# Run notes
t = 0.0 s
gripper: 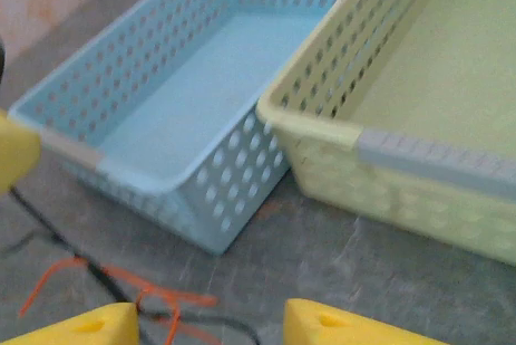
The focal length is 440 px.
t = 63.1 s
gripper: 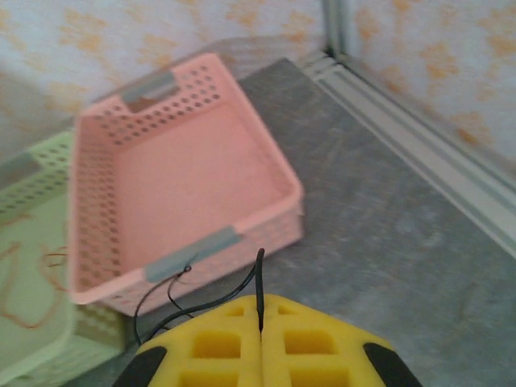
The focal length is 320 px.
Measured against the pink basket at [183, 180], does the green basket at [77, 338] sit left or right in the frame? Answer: left
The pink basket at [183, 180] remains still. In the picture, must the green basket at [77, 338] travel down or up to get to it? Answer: up
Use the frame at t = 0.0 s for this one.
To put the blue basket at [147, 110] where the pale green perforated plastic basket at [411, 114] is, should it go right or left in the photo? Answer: right
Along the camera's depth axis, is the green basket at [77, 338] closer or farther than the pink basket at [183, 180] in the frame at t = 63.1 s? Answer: closer
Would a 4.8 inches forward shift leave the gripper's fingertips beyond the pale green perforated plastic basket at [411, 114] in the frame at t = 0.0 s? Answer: no
